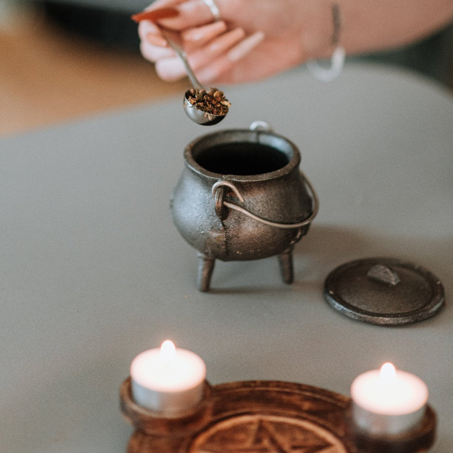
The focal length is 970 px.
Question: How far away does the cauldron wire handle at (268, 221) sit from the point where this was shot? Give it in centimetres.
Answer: About 56.5 centimetres.

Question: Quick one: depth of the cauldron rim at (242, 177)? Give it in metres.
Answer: Approximately 0.564 metres.

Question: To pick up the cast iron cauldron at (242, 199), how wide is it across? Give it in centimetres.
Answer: Approximately 8.5 centimetres.

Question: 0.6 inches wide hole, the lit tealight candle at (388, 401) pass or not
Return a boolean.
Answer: False

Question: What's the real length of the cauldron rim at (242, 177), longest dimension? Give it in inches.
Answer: Roughly 2.8 inches.

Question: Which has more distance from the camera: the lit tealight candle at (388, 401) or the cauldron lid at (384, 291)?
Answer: The cauldron lid, it's more distant.

